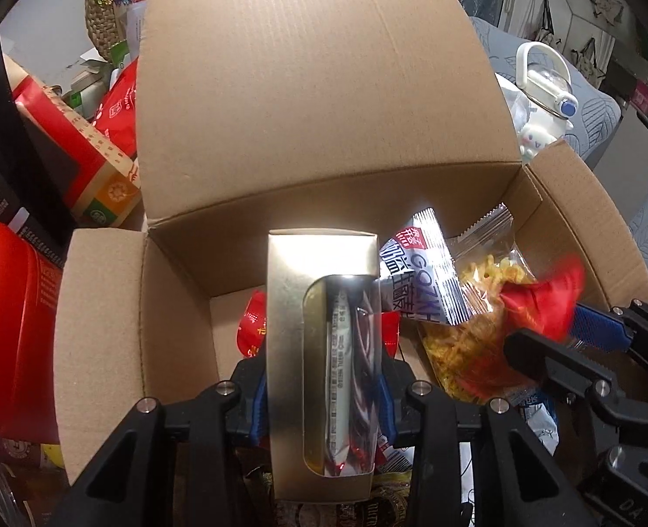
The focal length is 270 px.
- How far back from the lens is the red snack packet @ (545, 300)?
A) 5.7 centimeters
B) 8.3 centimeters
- B
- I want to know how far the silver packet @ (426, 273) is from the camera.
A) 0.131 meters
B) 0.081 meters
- A
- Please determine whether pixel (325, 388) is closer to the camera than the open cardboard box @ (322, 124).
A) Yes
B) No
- A
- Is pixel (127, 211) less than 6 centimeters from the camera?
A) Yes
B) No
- B
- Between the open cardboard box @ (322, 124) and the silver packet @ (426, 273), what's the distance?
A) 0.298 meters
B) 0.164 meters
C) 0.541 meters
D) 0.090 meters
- D
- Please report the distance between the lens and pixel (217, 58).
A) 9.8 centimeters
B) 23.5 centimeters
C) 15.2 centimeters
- A
